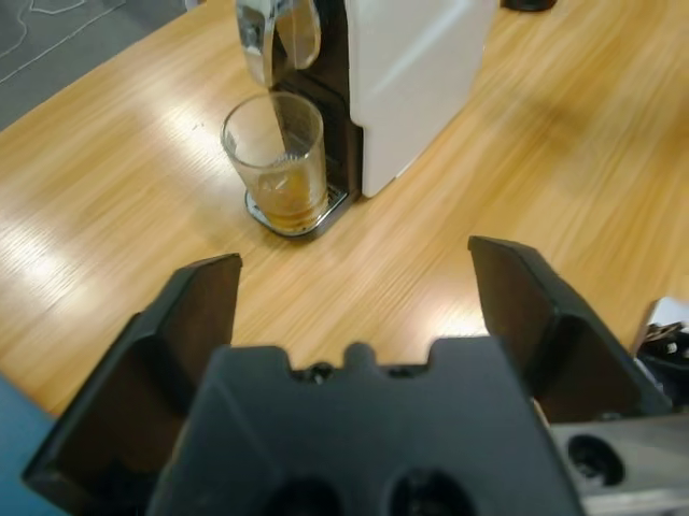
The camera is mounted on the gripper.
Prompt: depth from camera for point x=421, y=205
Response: That's 32 cm.

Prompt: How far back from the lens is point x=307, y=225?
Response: Roughly 29 cm from the viewpoint.

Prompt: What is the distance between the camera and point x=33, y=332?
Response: 27 cm from the camera.

